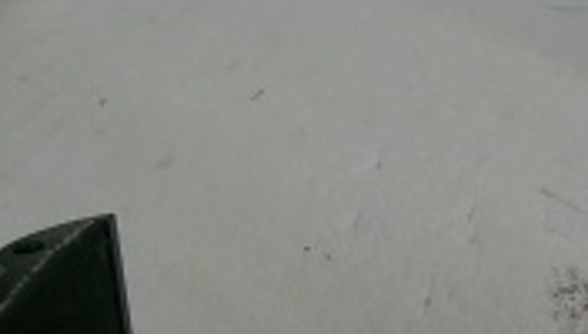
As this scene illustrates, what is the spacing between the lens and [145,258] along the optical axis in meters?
0.180

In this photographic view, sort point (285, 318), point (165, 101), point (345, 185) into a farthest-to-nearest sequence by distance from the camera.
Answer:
point (165, 101) > point (345, 185) > point (285, 318)

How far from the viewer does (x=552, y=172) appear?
18.0 centimetres

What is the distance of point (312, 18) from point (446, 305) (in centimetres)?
10.7

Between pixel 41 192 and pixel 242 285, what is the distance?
0.063 m

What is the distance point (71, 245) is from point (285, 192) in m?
0.104

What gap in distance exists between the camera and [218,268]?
0.176m

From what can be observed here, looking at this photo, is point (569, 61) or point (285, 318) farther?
point (569, 61)

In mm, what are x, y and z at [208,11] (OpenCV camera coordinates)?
(-26, -48, 237)

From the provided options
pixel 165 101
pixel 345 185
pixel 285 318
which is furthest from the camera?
pixel 165 101

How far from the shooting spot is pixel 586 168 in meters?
0.179

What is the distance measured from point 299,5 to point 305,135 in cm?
5.5

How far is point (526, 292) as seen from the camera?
16.0 centimetres

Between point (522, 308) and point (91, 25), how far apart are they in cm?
15.9

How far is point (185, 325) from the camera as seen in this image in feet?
0.549

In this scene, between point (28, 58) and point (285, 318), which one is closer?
point (285, 318)

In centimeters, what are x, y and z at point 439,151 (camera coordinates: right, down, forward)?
(3.9, -0.4, 18.9)

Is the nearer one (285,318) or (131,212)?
(285,318)

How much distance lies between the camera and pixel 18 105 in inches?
8.68

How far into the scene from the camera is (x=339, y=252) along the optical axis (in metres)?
0.174

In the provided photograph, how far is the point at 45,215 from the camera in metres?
0.193

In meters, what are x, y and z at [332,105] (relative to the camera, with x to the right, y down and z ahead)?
(0.011, -0.017, 0.205)

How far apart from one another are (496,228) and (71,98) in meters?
0.126
